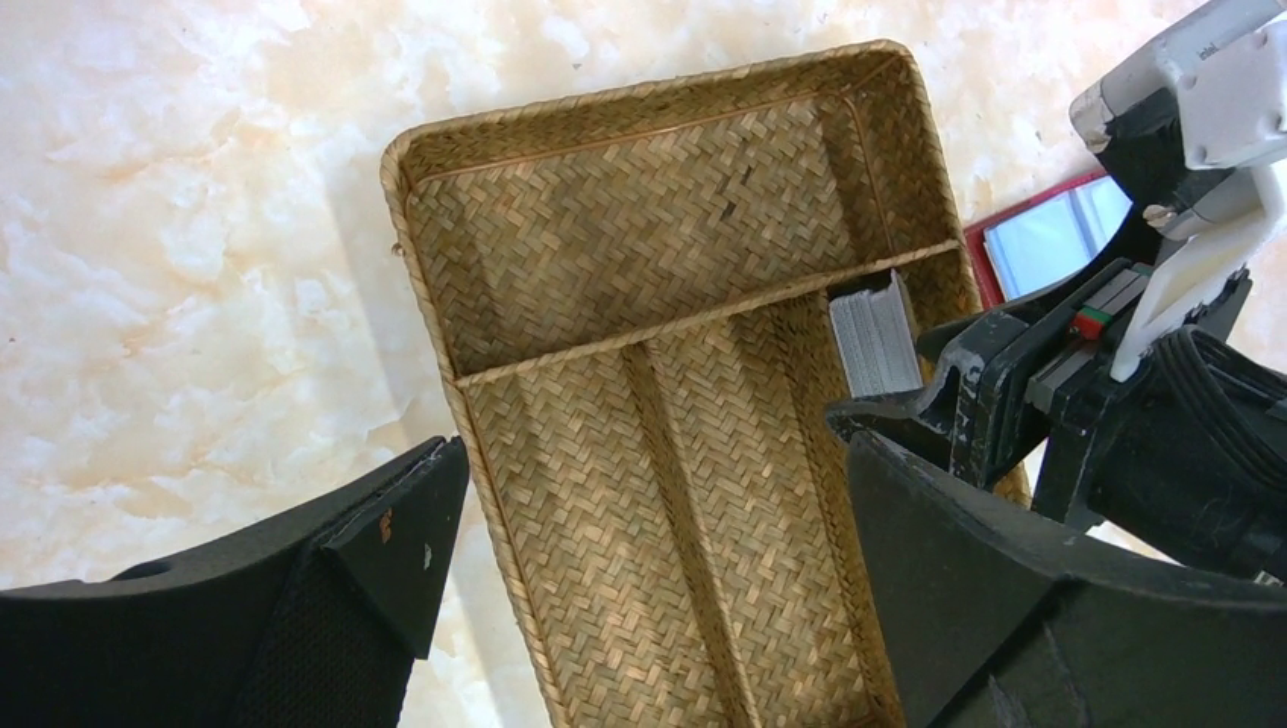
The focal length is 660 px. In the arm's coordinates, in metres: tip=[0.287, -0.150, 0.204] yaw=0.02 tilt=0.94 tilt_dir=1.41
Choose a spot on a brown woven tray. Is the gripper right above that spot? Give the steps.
Brown woven tray: at (632, 223)
Where the gripper would land: (564, 421)
Gap right in the picture: about 0.032 m
Gap up in the picture: about 0.101 m
Picture right, in the arm's axes = (cos(yaw), sin(yaw)) = (cos(0.02), sin(0.02)) = (1.000, 0.020)
Picture up, in the arm's axes = (-sin(yaw), cos(yaw)) = (-0.020, 1.000)
Move = gap right * picture right + gap up * picture up = 0.032 * (1.000, 0.020) + 0.101 * (-0.020, 1.000) = (0.030, 0.102) m
Goal = tip + move = (0.287, -0.150) + (0.030, 0.102) = (0.317, -0.048) m
Length of the move = sqrt(0.030^2 + 0.102^2) = 0.106 m
Lined up (within 0.02 m)? 0.106 >= 0.02, so no
